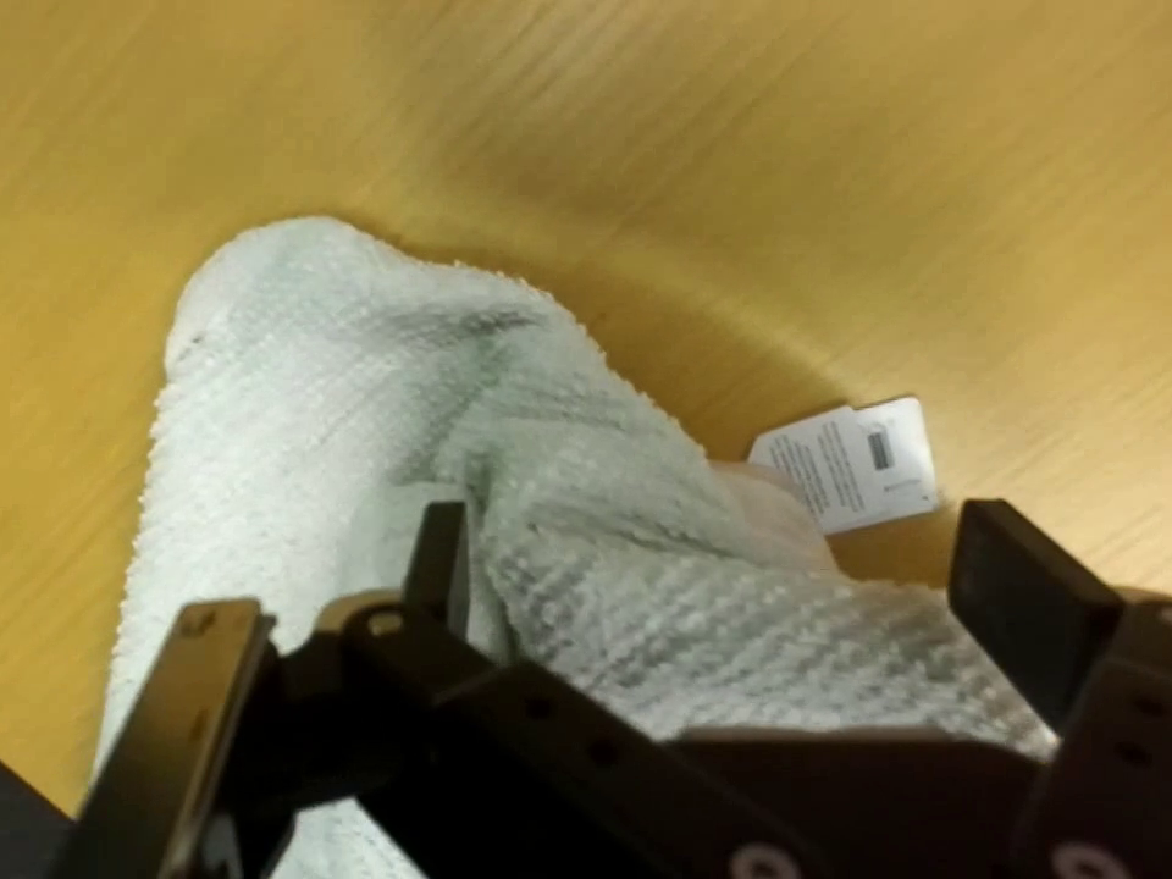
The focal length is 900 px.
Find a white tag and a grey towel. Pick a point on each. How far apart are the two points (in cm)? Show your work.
White tag: at (856, 465), depth ≈ 24.0 cm
Grey towel: at (302, 426), depth ≈ 24.0 cm
Offset in the image plane ≈ 14.9 cm
Depth offset = 24.0 − 24.0 = 0.0 cm
Distance = √(offset in the image plane² + depth offset²) = √(14.9² + 0.0²) = 14.9 cm
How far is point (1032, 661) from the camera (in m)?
0.129
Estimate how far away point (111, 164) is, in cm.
23.5
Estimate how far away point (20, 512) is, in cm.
26.9
